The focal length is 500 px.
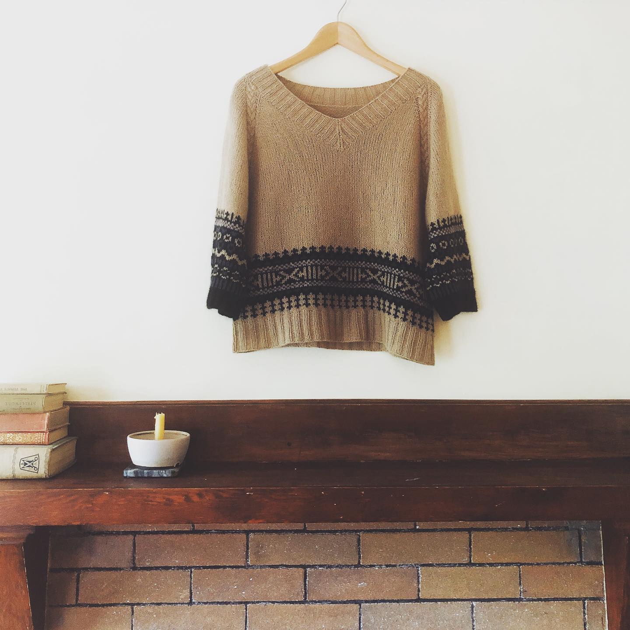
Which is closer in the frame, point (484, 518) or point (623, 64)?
point (484, 518)

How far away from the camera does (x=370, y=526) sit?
128cm

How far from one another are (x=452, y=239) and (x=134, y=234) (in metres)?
0.83

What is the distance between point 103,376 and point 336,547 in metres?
0.75

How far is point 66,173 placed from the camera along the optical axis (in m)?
1.33

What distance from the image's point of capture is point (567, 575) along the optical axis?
1.28 metres

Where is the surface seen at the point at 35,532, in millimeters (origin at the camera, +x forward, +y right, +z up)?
(1084, -606, -471)

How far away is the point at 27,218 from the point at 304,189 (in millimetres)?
740

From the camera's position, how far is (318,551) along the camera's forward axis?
50.1 inches

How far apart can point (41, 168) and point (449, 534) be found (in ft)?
4.71

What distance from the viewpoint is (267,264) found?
4.08 ft

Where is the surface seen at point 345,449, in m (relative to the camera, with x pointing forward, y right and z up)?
(1.25, 0.08, -0.34)

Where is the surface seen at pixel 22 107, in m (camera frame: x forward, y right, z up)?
(1.33, -0.78, 0.55)

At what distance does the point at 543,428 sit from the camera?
1279 millimetres

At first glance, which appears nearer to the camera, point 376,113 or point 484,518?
point 484,518

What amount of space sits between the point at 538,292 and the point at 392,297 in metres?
0.43

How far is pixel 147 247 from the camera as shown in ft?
4.36

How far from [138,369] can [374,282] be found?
653 mm

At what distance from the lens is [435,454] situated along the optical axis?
4.12 ft

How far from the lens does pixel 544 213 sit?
1361 mm

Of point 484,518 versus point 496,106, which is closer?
point 484,518
